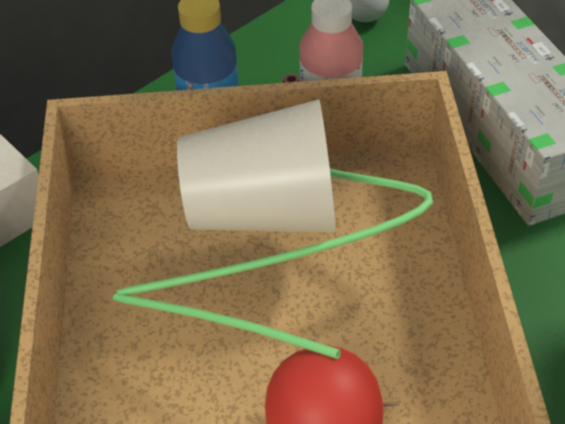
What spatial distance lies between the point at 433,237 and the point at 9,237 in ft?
1.039

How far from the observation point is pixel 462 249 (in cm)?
70.3

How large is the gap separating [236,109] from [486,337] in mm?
253

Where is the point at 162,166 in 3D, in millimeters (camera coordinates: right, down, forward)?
(-96, -36, 788)

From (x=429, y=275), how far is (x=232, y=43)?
0.226 metres

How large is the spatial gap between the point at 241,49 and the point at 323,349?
390 millimetres

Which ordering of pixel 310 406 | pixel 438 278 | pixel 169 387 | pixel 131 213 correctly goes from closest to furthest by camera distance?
1. pixel 310 406
2. pixel 169 387
3. pixel 438 278
4. pixel 131 213

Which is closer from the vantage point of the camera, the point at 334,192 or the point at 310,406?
the point at 310,406

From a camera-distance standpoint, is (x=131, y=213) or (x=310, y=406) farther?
(x=131, y=213)

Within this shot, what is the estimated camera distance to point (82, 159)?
775 millimetres

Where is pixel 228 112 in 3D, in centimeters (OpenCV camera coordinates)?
(-4.1, -7.5, 75.1)

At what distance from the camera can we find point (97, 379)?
658 millimetres

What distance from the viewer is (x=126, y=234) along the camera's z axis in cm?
74.2

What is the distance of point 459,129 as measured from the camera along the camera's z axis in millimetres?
705

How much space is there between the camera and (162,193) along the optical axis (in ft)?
2.525

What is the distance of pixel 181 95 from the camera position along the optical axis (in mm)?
737

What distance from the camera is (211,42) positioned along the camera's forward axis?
72.3cm

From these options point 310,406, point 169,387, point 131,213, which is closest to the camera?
point 310,406

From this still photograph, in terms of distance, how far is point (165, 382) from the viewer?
655 millimetres

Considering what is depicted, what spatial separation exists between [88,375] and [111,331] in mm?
38

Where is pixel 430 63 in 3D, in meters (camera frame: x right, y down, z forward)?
(0.122, -0.122, 0.818)

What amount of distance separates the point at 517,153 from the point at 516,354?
195 millimetres

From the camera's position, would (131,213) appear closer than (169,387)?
No
